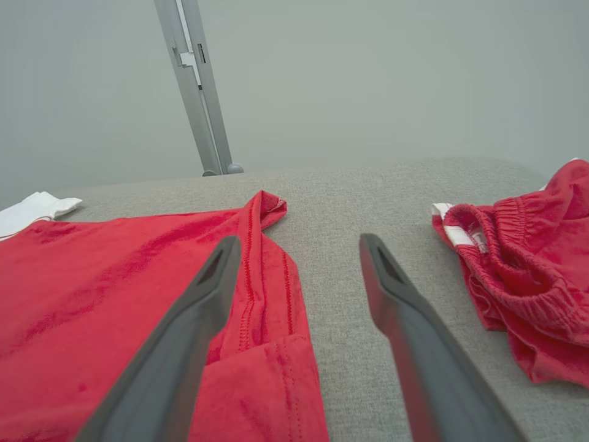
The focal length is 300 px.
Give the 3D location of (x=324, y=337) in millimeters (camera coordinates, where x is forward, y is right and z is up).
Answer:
(194, 19, -74)

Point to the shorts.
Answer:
(564, 283)

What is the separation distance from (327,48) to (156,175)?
0.482 meters

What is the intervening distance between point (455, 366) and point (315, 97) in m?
0.650

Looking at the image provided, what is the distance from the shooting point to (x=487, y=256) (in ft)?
0.691

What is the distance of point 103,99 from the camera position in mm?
631

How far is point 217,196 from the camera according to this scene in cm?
36.0

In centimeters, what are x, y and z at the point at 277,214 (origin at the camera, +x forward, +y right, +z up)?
(29.3, -1.6, 0.6)

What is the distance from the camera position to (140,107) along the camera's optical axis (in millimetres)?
642

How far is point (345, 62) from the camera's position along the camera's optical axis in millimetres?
604

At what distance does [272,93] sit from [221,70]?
11.3 cm

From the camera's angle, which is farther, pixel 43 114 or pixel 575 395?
pixel 43 114

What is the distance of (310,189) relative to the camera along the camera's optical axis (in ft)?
1.158

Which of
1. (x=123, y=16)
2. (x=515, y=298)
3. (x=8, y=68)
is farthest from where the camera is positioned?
(x=8, y=68)

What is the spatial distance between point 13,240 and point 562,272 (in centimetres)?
47.3

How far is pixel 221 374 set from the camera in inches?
6.30

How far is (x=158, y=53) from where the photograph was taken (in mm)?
583

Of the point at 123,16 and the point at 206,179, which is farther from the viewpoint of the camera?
the point at 123,16
